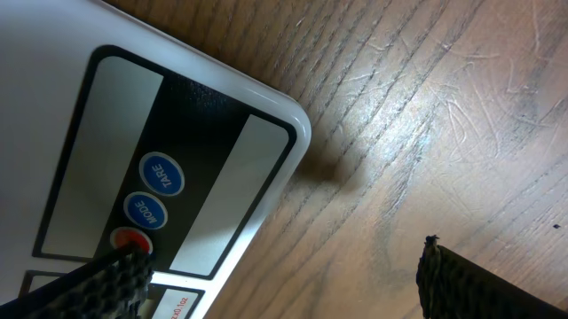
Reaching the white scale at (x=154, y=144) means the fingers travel 0.03 meters left, 0.04 meters up and 0.00 meters forward.
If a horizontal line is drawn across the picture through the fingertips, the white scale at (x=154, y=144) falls above it.
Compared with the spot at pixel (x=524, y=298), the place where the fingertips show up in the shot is higher.
